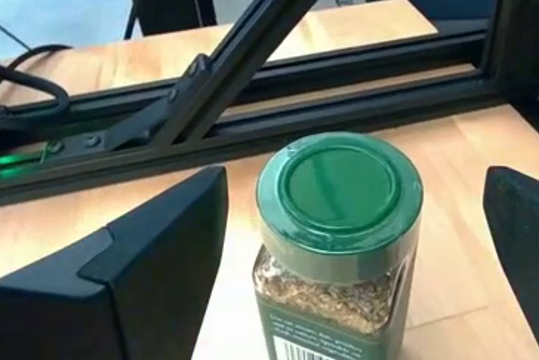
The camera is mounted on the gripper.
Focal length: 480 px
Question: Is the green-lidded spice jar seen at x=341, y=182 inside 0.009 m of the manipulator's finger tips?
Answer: Nope

